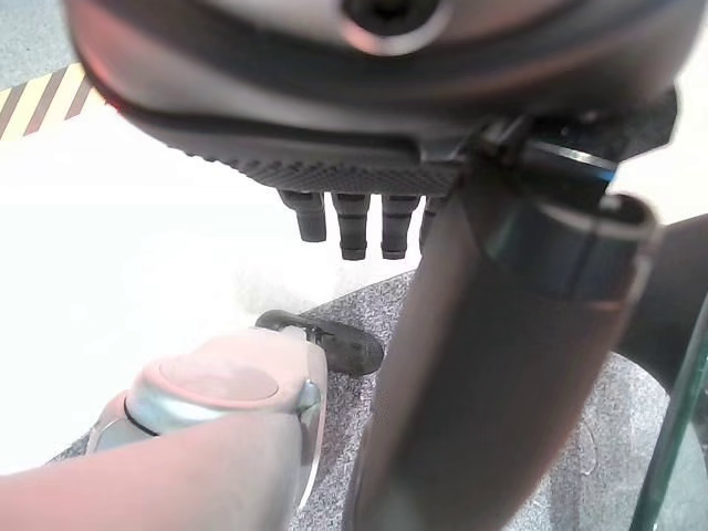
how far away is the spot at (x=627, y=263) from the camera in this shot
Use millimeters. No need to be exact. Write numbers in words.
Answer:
Fifty-six millimetres
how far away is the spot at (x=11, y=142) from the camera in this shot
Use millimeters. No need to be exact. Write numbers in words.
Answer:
Five hundred twenty millimetres
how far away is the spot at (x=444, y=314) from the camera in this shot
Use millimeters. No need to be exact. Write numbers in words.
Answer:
Seventy millimetres
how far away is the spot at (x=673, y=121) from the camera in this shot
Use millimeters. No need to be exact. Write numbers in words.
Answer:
Sixty millimetres
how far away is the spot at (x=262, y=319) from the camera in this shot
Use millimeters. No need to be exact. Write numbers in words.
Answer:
Five hundred four millimetres
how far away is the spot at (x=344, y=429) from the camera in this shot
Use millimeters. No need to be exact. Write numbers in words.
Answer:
Five hundred forty-three millimetres
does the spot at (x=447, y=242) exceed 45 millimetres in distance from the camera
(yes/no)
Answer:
Yes
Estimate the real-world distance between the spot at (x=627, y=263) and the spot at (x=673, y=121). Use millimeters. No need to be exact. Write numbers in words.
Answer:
Twenty-nine millimetres
